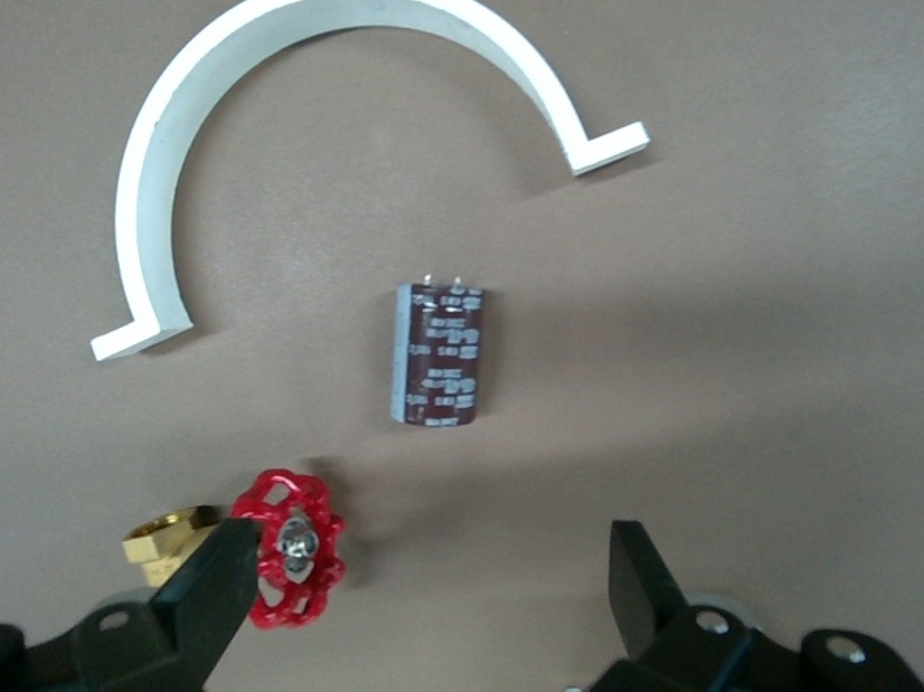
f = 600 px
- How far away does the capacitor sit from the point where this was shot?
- 19.2 centimetres
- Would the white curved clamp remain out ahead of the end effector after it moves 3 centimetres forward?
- Yes
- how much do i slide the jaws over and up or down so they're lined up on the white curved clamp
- Left 4.9 centimetres, up 16.2 centimetres
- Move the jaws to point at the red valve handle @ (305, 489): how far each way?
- Left 4.7 centimetres, up 0.2 centimetres
